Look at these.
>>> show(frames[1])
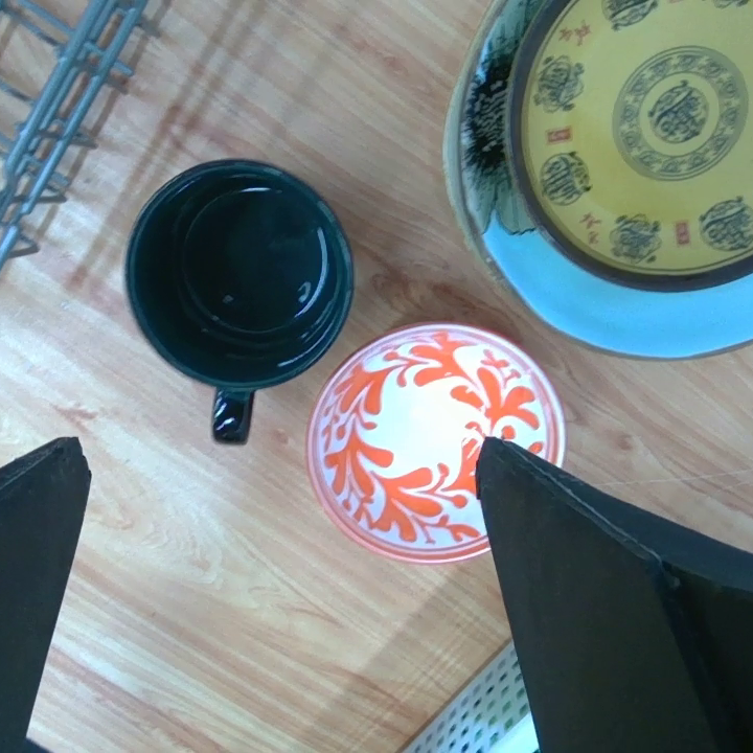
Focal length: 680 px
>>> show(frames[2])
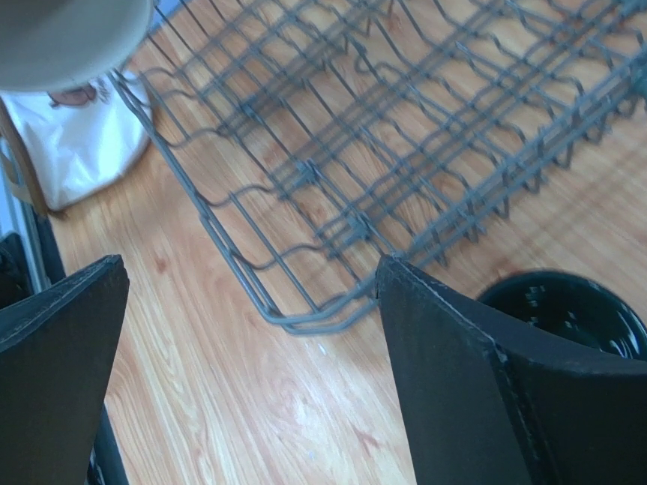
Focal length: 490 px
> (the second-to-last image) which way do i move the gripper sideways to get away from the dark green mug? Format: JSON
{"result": "right"}
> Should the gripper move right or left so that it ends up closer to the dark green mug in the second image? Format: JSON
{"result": "right"}
